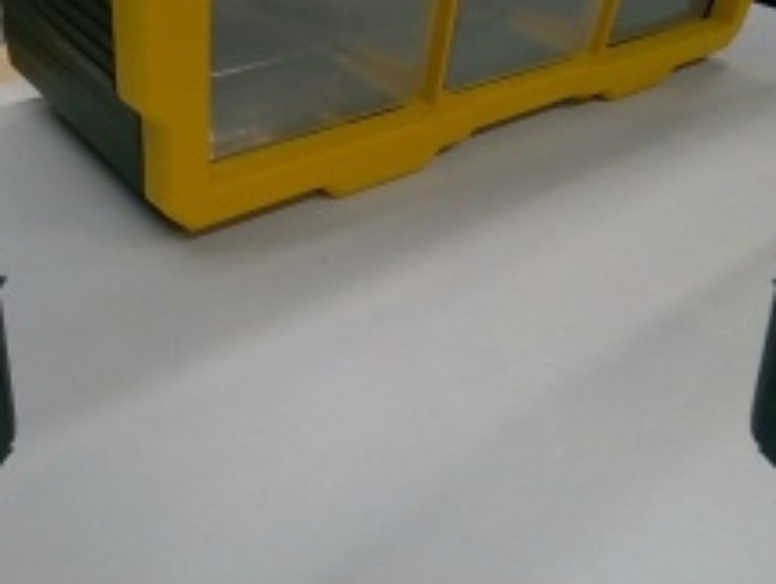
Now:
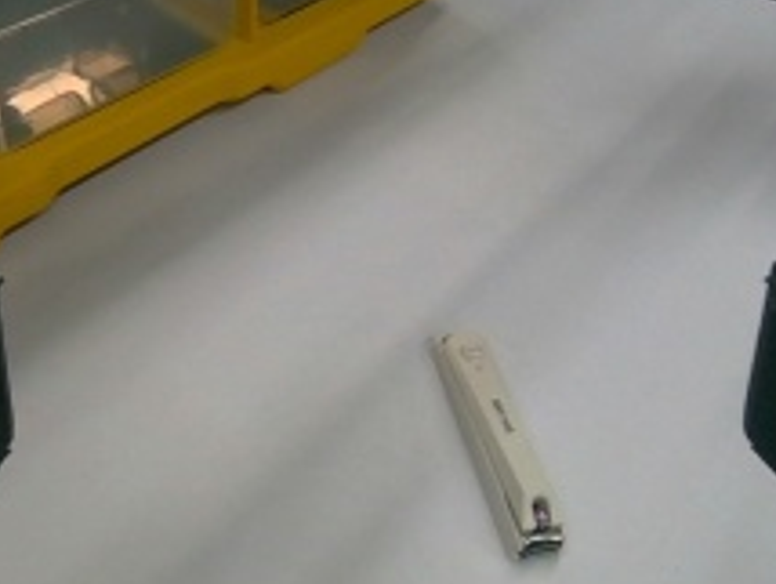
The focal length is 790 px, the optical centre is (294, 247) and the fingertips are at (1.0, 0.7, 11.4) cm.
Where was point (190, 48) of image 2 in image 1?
[555, 54]
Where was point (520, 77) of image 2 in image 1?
out of view
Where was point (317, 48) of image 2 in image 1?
[638, 73]
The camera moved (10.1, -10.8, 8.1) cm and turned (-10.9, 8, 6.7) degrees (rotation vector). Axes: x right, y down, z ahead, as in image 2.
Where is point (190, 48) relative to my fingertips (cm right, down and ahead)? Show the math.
Same point in image 1: (555, 54)
Lens distortion: small
With the camera's turn undone = (555, 54) rotated by (10.9, -8, -6.7) degrees = (417, -130)
Shift in x = 417 - 190 = 227 px
Pixels from centre = 417 - 294 = 123 px
Depth = (focal length · move right - pixels from centre · move ahead) / shift = (790 · 10.1 - 123 · 8.1) / 227 = (7979 - 996.3) / 227 = 6982.7 / 227 = 30.8 cm
Right of the camera = (x - centre x) · depth / focal length = (190 - 294) · 30.8 / 790 = -4.1 cm
Down from the camera = (y - centre y) · depth / focal length = (48 - 247) · 30.8 / 790 = -7.8 cm
Offset = (right, down, depth) - fingertips = (-4.1, -7.8, 30.8) - (1.0, 0.7, 11.4) = (-5.1, -8.5, 19.4) cm
Is that point where the fingertips would close? no
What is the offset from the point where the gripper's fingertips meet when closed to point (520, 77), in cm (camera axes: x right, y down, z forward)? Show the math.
Same point in image 1: out of view, so can't triangulate
Depth ≈ 35.3 cm
Right of the camera = (x - centre x) · depth / focal length = (520 - 294) · 35.3 / 790 = 10.1 cm
Down from the camera = (y - centre y) · depth / focal length = (77 - 247) · 35.3 / 790 = -7.6 cm
Offset = (right, down, depth) - fingertips = (10.1, -7.6, 35.3) - (1.0, 0.7, 11.4) = (9.1, -8.3, 23.9) cm
Is that point where the fingertips would close? no
